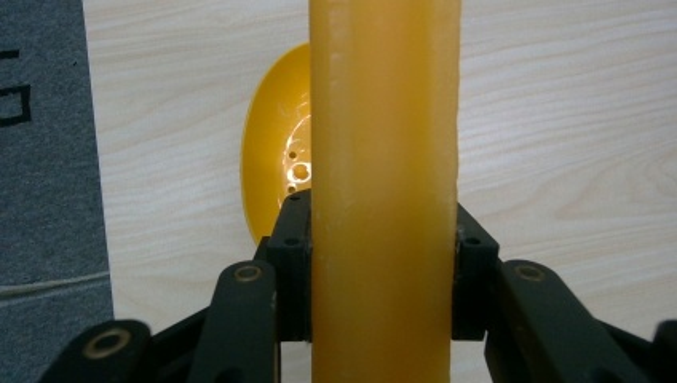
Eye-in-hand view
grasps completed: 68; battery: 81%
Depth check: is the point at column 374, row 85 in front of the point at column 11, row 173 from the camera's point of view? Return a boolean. True
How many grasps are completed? 68 grasps have been completed.
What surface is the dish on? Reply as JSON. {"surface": "pale wood-grain tabletop"}
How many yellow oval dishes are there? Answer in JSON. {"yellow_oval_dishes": 1}
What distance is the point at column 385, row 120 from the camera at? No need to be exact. Approximately 0.07 meters.
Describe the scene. A black gripper holds a long yellow-orange object upright in the middle of the view. Behind it, a shiny yellow oval dish with small holes sits on a pale wood-grain surface. A grey fabric-like area with black markings is on the left.
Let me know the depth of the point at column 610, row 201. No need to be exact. Approximately 0.24 meters.
